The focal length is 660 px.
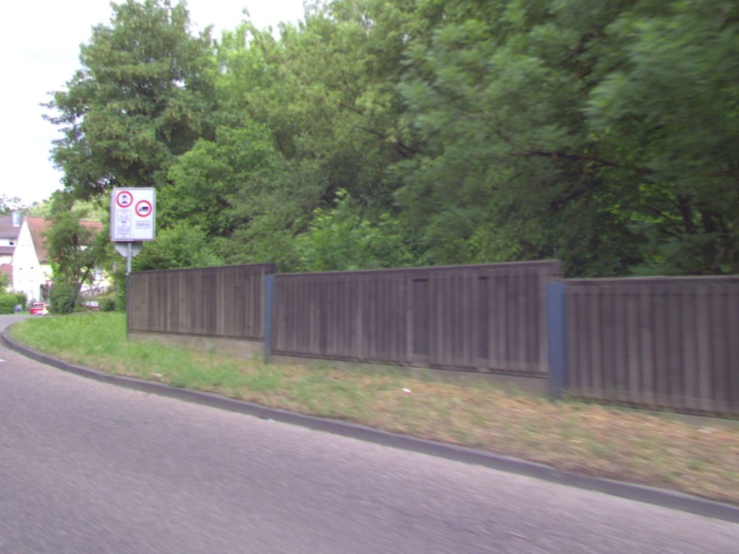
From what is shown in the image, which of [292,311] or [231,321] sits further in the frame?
[231,321]

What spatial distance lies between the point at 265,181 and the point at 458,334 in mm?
21790

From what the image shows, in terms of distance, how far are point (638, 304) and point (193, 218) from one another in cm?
2390

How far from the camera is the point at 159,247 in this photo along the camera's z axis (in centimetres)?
2291

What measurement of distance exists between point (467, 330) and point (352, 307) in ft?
5.24

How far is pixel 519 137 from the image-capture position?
33.3 feet

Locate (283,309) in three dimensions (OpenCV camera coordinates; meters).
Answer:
(-1.06, 0.39, 8.06)

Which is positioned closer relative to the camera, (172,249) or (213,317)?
(213,317)

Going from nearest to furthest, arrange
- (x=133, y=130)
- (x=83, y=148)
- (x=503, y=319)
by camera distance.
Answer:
(x=503, y=319) < (x=133, y=130) < (x=83, y=148)

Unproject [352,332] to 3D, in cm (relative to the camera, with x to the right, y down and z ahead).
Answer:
(-19, 60, 726)

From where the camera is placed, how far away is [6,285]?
76530mm

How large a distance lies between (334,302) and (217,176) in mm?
21097

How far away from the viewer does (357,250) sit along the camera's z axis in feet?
55.5

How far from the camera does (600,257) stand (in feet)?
42.6

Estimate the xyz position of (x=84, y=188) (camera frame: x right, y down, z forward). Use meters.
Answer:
(-14.02, -4.21, 31.70)

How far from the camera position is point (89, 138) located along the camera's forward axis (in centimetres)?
2757

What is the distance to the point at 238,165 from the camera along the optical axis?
92.3ft

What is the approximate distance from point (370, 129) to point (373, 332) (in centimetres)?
1489

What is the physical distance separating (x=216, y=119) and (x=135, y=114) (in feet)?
12.1

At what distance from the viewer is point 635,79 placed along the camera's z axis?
21.4ft

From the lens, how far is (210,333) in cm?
926

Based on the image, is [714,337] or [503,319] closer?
[714,337]

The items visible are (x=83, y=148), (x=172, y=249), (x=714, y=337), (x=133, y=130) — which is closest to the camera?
(x=714, y=337)
